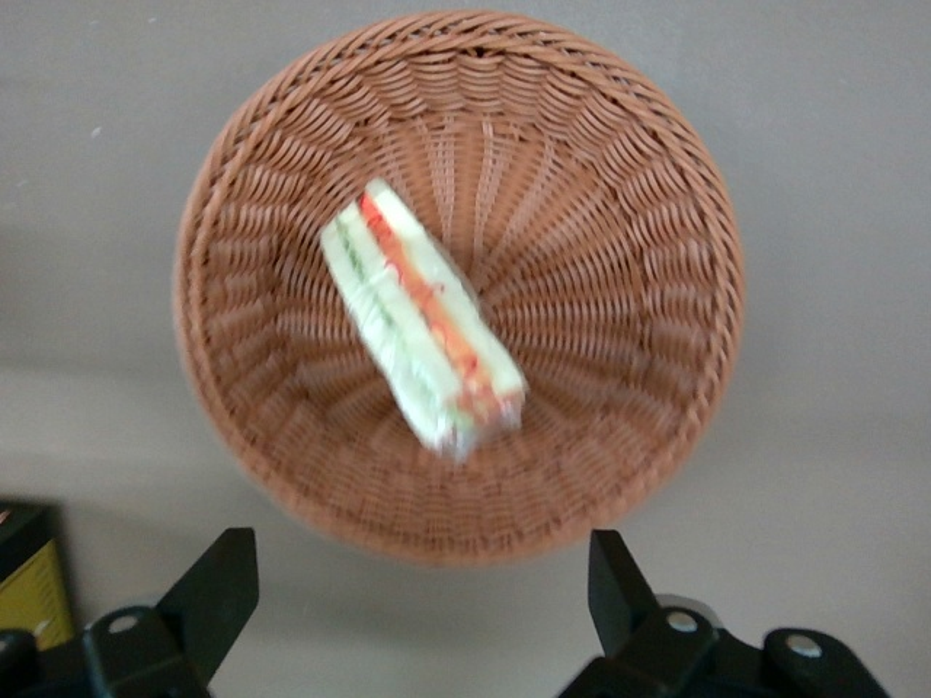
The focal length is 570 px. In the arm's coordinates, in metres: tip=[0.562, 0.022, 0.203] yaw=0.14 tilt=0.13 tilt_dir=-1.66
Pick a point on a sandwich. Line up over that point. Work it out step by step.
Sandwich: at (421, 332)
Going straight down, the gripper lands at: (442, 440)
Gap right in the picture ≈ -0.011 m
Gap up in the picture ≈ 0.037 m
Picture right, in the arm's axes = (cos(yaw), sin(yaw)) = (cos(0.14), sin(0.14)) = (0.990, 0.140)
Picture up, in the arm's axes = (-sin(yaw), cos(yaw)) = (-0.140, 0.990)
Move = gap right × picture right + gap up × picture up = -0.011 × (0.990, 0.140) + 0.037 × (-0.140, 0.990) = (-0.016, 0.035) m
Target = tip + move = (0.562, 0.022) + (-0.016, 0.035) = (0.546, 0.057) m
Length of the move = √((-0.016)² + 0.035²) = 0.038 m
Already lined up (within 0.02 m)? 0.038 ≥ 0.02, so no
